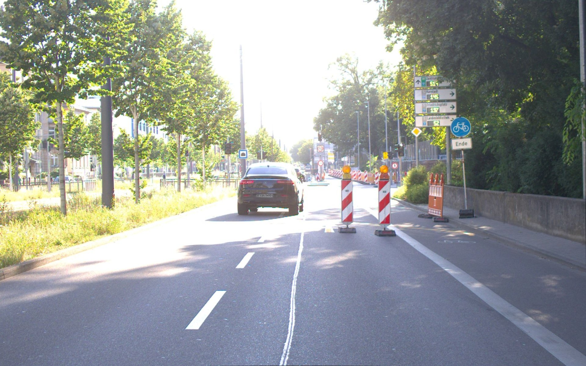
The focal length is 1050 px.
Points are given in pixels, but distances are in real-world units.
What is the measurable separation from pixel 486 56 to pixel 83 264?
1288cm

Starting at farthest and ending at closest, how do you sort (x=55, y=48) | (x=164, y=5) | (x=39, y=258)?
(x=164, y=5), (x=55, y=48), (x=39, y=258)

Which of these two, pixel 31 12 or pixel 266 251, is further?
pixel 31 12

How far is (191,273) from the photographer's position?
15471 millimetres

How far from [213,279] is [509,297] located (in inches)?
166

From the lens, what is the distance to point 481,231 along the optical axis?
2602 centimetres

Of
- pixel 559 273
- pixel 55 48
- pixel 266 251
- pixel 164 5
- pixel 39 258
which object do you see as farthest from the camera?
pixel 164 5

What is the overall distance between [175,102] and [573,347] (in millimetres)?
24855

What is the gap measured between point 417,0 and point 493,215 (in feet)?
22.5

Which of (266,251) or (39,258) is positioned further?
(266,251)

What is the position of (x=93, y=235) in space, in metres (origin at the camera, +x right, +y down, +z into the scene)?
(-3.97, 1.13, 21.04)

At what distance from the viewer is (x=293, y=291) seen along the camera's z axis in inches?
528

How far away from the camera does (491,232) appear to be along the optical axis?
2492 centimetres

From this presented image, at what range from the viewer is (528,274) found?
1538cm

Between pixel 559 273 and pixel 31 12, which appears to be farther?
pixel 31 12

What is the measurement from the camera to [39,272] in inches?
600

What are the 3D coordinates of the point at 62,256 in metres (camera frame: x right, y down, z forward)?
(-3.67, 1.23, 16.78)

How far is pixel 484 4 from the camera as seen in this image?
81.2 ft

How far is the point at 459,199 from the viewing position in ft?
121

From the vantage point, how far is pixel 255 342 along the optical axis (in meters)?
9.36

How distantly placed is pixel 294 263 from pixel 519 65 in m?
16.6

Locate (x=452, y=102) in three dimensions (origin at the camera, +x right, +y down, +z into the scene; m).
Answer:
(6.94, -3.29, 44.86)

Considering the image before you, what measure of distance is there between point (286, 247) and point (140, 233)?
483 centimetres
